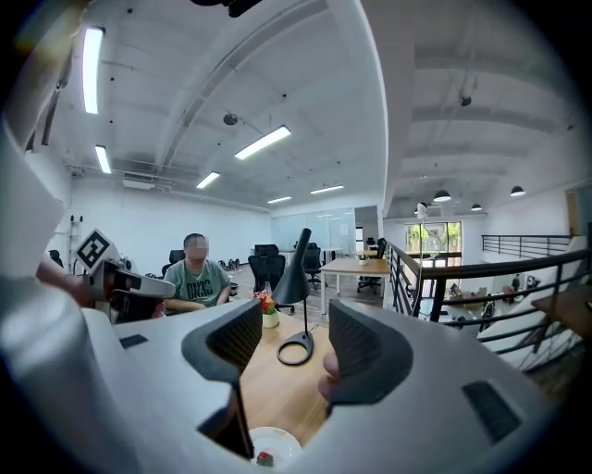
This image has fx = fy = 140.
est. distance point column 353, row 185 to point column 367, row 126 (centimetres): 268
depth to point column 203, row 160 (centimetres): 345
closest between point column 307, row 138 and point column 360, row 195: point column 307, row 138
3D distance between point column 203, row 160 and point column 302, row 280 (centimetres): 472
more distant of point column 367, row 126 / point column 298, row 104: point column 367, row 126
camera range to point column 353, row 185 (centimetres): 502
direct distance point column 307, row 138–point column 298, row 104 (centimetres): 107
